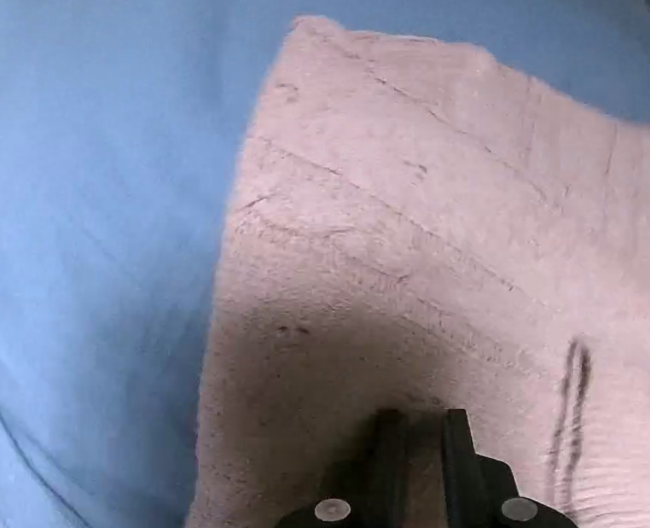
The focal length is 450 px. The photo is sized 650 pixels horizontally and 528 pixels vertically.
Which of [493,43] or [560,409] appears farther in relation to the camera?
[493,43]

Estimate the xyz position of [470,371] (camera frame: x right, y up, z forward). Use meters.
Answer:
(0.044, -0.033, 0.130)

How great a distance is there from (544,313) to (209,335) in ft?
0.364

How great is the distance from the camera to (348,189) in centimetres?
14.4

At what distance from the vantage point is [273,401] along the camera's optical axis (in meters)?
0.117

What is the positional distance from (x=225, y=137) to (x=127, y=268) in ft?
0.171

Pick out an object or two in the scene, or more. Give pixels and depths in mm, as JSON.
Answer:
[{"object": "pale pink knitted garment", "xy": [458, 272], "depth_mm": 141}]

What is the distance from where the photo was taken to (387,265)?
137 mm

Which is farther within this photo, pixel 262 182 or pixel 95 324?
pixel 262 182

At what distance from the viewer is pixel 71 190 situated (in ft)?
0.410

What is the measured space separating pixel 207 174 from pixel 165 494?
0.093m

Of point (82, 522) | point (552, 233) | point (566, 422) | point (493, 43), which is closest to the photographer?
point (82, 522)

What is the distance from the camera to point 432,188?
5.94 inches

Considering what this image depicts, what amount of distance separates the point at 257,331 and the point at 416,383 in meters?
0.048

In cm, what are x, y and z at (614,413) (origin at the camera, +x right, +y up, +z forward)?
(10.8, -5.6, 13.7)

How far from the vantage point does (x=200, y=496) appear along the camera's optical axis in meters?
0.105

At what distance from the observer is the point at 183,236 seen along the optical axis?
0.420 feet

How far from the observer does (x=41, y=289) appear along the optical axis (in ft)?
0.372
